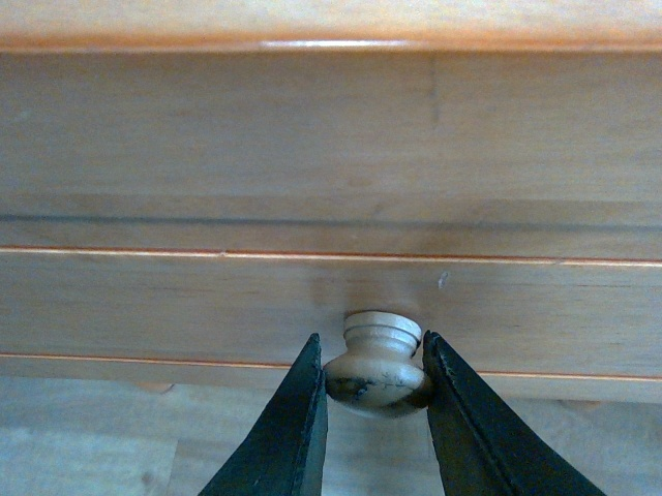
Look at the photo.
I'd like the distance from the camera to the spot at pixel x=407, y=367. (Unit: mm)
84 mm.

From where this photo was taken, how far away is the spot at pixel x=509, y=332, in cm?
9.8 cm.

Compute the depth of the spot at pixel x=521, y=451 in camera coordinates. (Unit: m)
0.064 m.

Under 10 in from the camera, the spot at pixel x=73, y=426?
No.

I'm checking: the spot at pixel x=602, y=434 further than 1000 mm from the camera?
No.

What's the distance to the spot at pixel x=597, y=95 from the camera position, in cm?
5.2 cm.

